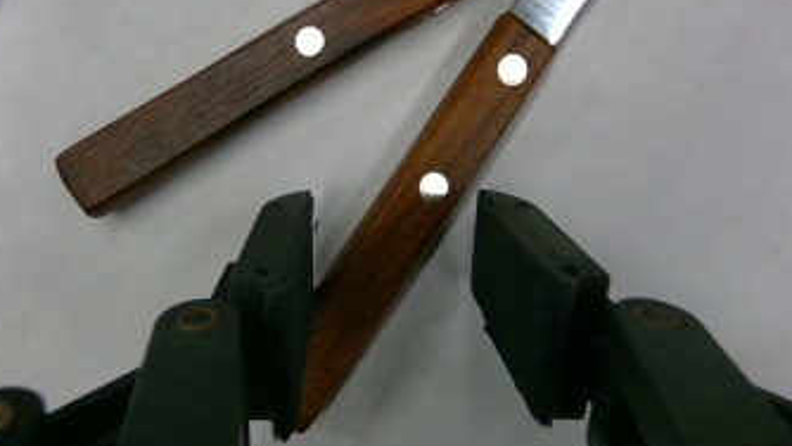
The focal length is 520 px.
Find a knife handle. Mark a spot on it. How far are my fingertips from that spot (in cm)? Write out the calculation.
Where the fingertips would meet: at (396, 231), depth ~ 11.4 cm
Knife handle: at (115, 167), depth ~ 11.0 cm
Forward = object depth - fingertip depth = 11.0 - 11.4 = -0.4 cm
Right of the fingertips ~ -6.1 cm
Down from the fingertips ~ -1.4 cm
Straight-line distance = sqrt(forward**2 + right**2 + down**2) = sqrt((-0.4)**2 + (-6.1)**2 + (-1.4)**2) = 6.3 cm
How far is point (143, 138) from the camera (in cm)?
11.0
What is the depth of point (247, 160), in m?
0.115
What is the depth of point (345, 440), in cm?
11.8
